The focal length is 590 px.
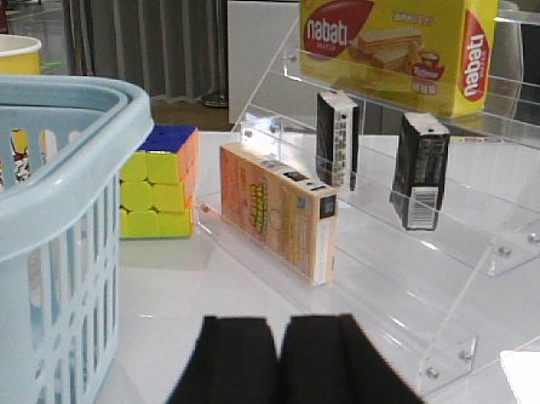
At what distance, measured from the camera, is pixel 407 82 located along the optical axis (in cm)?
48.1

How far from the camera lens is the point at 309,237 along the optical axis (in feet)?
1.59

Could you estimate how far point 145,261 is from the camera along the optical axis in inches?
21.39

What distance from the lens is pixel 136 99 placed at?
33.8 centimetres

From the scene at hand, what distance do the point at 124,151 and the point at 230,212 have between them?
0.987 feet

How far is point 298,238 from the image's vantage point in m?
0.50

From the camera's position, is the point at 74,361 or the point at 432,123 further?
the point at 432,123

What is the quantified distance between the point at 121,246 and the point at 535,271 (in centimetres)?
38.1

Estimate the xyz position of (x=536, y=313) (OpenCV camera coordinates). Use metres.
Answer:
(0.211, 0.089, 0.477)

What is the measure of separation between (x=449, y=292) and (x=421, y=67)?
0.19 meters

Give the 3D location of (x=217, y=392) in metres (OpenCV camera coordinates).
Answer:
(-0.008, 0.028, 0.089)

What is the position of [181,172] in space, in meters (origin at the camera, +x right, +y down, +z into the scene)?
(-0.083, -0.028, 0.557)

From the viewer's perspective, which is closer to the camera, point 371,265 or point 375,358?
point 375,358

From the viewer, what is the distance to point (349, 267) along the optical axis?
53.5cm

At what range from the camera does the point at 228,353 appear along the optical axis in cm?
9.9

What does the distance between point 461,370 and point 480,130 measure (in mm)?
174

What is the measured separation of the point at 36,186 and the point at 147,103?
14.0 centimetres

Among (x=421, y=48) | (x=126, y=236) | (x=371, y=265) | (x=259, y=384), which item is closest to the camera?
(x=259, y=384)

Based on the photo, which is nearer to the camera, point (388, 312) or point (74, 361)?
point (74, 361)

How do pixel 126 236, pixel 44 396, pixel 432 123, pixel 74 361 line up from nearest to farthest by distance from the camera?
pixel 44 396, pixel 74 361, pixel 432 123, pixel 126 236

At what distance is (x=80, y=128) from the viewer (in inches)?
14.91

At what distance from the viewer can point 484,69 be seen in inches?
17.90
